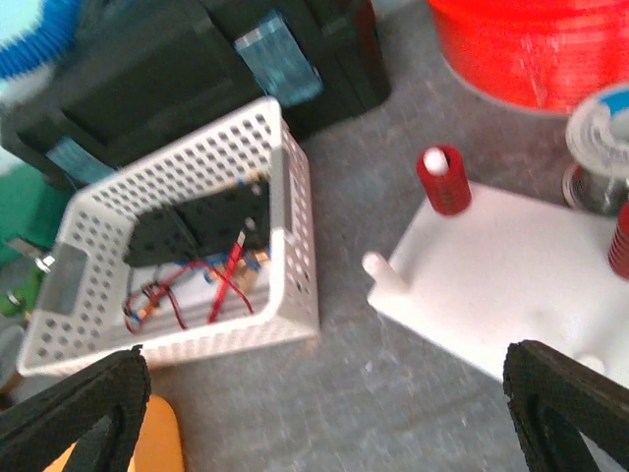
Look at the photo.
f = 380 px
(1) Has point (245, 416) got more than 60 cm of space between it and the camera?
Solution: no
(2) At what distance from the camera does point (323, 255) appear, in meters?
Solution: roughly 0.346 m
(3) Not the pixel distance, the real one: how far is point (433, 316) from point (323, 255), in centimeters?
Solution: roughly 11.7 cm
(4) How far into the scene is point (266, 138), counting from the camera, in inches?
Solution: roughly 14.6 in
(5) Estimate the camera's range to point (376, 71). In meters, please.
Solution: roughly 0.355 m
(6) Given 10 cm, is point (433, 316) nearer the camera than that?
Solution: no
